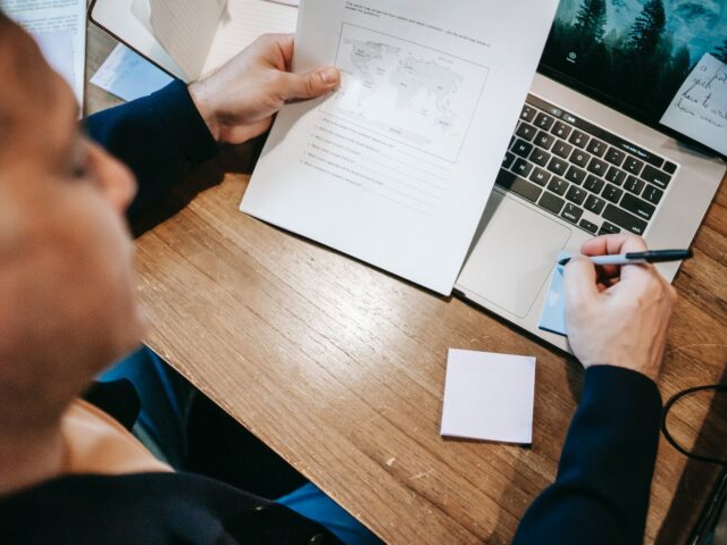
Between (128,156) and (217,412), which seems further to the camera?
(217,412)

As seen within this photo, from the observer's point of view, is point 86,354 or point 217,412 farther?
point 217,412

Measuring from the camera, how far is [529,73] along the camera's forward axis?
1.96 feet

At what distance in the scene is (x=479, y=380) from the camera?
601 millimetres

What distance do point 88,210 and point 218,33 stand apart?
552mm

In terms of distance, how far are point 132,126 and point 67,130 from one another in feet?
1.28

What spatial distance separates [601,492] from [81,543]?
467 mm

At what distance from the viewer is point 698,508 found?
556mm

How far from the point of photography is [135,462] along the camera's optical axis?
0.54 m

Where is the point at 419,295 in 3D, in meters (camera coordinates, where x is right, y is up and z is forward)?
(0.07, -0.03, 0.64)

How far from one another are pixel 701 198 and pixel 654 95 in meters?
0.14

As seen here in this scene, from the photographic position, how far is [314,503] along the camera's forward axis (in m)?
0.73

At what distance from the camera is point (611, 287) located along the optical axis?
60 centimetres

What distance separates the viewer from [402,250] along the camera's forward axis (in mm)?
640

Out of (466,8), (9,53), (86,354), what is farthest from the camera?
(466,8)

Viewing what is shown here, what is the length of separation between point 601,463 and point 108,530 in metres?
0.46

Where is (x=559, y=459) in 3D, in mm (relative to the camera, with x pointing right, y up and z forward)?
(212, -202, 571)

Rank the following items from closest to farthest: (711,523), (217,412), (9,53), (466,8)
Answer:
(9,53), (711,523), (466,8), (217,412)

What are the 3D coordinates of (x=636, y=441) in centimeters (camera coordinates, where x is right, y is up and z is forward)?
(27, -17, 52)

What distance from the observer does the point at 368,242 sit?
2.13ft

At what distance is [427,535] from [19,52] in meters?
0.53

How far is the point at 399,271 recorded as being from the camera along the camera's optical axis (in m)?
0.64

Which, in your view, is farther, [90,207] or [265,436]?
[265,436]
